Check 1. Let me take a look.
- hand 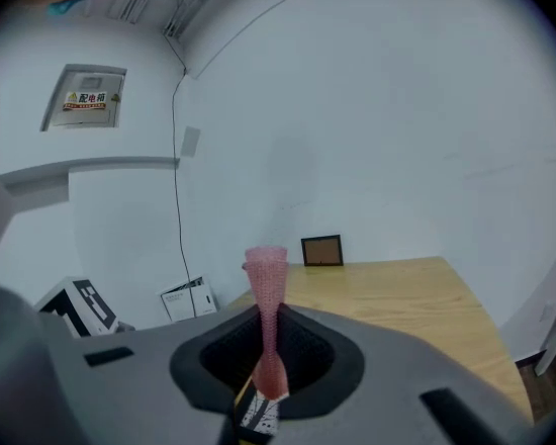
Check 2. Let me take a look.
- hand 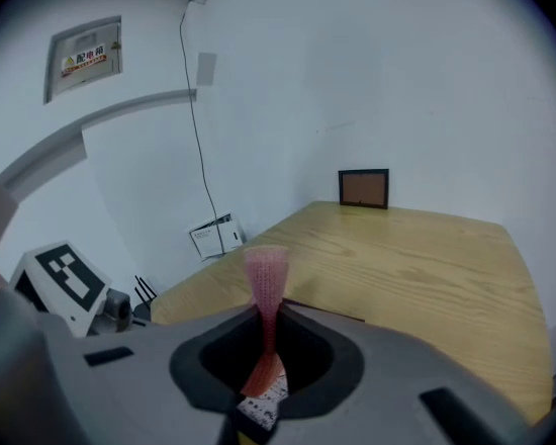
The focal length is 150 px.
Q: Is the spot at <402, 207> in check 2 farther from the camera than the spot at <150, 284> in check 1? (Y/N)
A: N
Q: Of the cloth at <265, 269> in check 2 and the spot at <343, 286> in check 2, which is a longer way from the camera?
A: the spot at <343, 286> in check 2
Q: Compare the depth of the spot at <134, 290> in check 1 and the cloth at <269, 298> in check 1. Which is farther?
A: the spot at <134, 290> in check 1
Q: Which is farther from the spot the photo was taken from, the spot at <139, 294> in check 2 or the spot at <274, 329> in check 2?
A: the spot at <139, 294> in check 2
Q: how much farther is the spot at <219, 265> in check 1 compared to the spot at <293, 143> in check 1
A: 13.9 inches
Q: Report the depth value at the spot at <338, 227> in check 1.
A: 20.1 inches
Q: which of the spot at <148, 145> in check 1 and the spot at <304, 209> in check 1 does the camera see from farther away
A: the spot at <148, 145> in check 1
